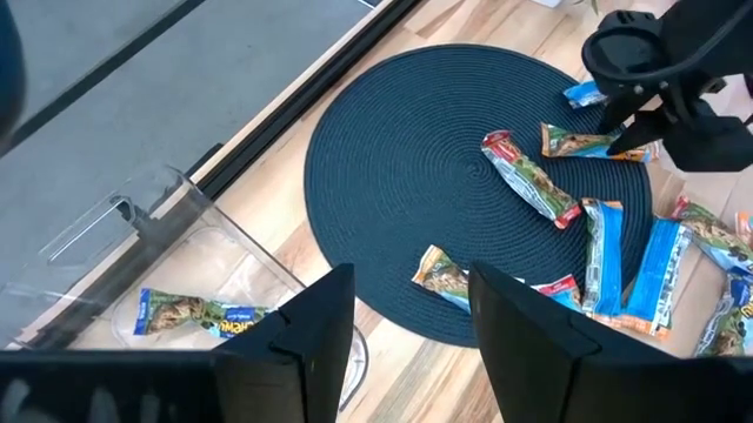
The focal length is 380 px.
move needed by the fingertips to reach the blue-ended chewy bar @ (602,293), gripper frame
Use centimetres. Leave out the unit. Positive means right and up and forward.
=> (20.5, -13.9, 22.1)
